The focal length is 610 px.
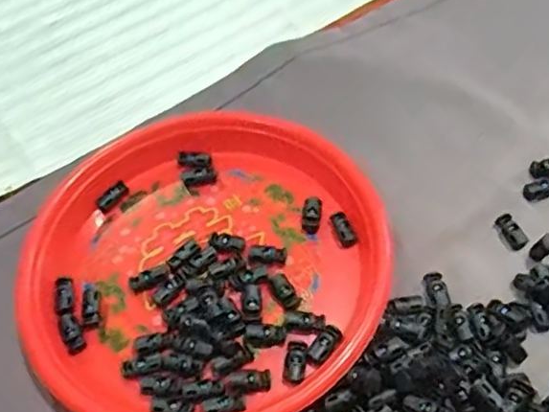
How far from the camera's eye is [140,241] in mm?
469

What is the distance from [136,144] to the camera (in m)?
0.494

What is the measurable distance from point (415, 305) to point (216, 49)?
319 mm

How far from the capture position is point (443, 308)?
1.323 feet

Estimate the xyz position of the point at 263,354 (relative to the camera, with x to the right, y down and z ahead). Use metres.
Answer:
(-0.007, 0.100, 0.403)

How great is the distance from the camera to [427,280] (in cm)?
42.6

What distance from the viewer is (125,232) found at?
47.2 cm

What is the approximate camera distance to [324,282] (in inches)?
17.18

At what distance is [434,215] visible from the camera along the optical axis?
464 mm

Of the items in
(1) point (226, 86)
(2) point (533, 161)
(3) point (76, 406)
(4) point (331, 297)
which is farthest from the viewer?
(1) point (226, 86)

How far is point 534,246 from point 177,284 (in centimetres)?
25.8

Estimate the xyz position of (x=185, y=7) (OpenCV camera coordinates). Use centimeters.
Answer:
(-8.9, -20.0, 63.3)

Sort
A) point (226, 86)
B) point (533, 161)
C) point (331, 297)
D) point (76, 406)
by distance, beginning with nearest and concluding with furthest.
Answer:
point (76, 406), point (331, 297), point (533, 161), point (226, 86)

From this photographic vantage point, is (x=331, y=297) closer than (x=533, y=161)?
Yes

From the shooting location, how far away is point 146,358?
15.97 inches

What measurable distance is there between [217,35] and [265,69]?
0.082 metres

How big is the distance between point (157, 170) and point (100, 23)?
0.215 meters

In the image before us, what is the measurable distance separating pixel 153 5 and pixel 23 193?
0.819 ft

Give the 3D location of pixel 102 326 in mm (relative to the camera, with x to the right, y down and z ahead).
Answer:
(-121, 85, 429)

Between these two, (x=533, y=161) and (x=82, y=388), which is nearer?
(x=82, y=388)

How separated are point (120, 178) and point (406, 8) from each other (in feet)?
1.053

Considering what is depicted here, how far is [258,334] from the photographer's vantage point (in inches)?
16.13

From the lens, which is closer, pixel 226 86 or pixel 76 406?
pixel 76 406
